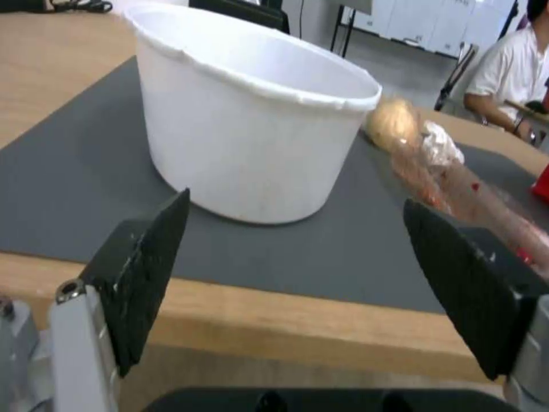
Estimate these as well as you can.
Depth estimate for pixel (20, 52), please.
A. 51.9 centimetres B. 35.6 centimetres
B

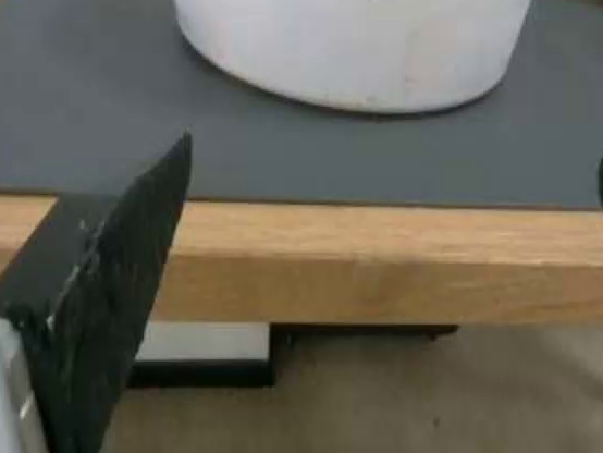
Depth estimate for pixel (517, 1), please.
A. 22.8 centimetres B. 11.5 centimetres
A

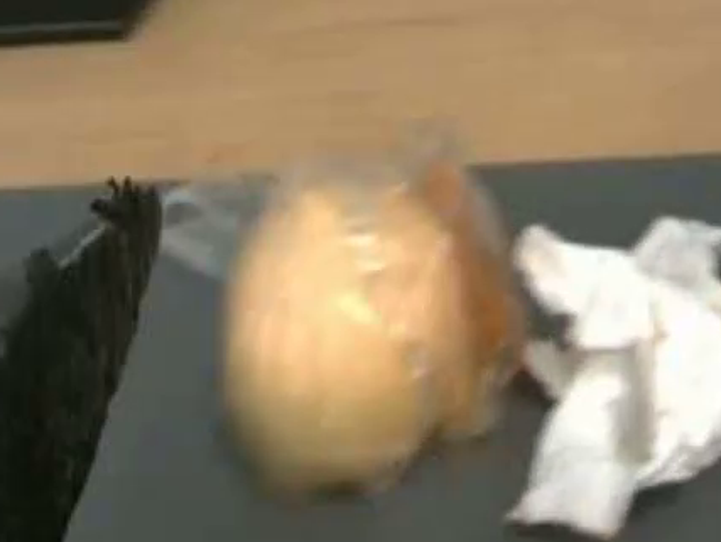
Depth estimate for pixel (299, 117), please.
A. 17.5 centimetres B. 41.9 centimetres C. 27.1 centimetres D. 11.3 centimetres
B

